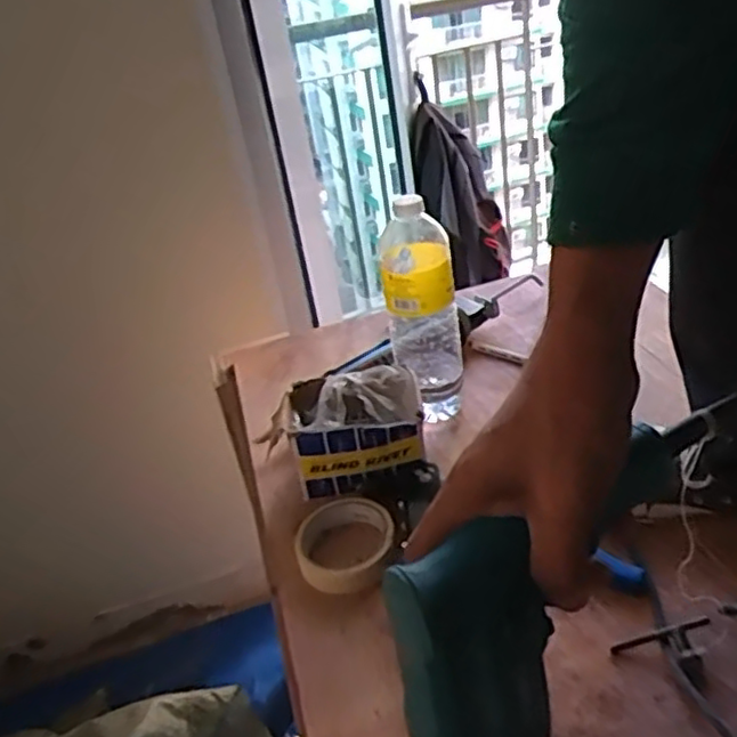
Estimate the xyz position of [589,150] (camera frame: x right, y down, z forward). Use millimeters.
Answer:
(102, -101, 323)

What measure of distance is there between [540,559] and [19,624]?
1.273m

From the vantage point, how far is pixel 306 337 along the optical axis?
101.9cm

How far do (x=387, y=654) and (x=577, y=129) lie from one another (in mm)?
444

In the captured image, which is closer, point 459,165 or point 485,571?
point 485,571

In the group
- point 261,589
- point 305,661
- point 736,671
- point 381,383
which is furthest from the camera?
point 261,589

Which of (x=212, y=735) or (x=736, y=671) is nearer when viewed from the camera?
(x=736, y=671)

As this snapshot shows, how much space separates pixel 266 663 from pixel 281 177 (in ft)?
2.909

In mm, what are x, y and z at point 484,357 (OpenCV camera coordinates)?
(148, -15, 925)

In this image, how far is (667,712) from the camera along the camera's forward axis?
1.731ft

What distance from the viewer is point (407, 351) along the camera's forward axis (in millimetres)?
841

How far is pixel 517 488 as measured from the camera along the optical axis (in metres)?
0.348

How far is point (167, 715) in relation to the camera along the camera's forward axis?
1220mm

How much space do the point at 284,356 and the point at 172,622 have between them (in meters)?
0.741

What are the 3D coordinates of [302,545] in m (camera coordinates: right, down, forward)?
(-0.059, 0.163, 0.701)

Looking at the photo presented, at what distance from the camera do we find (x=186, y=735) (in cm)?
121.8

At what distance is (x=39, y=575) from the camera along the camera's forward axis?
1.334m

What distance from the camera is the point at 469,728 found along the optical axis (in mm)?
352

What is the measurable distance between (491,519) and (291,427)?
0.405 meters

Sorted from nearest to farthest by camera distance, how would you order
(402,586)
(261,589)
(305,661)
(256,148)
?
1. (402,586)
2. (305,661)
3. (256,148)
4. (261,589)

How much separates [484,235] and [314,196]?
53.5cm

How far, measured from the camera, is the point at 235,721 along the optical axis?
1282 millimetres

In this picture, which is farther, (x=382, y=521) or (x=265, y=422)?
(x=265, y=422)
